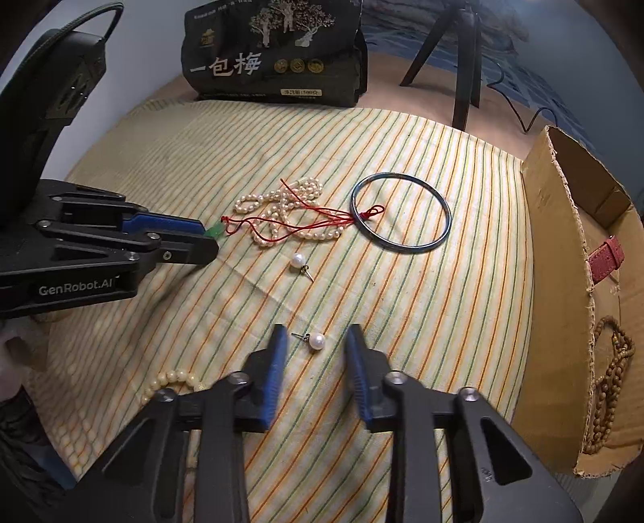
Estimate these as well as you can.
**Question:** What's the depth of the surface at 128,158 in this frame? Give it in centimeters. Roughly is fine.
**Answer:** approximately 22cm

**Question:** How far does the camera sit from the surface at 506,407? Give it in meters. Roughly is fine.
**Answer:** approximately 0.09m

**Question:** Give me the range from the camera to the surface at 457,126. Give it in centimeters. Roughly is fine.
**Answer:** approximately 21cm

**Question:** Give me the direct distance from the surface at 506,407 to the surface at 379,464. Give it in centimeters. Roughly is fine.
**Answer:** approximately 8cm

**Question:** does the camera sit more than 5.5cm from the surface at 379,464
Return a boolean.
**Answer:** true

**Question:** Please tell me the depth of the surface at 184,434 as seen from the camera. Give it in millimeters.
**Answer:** approximately 60mm

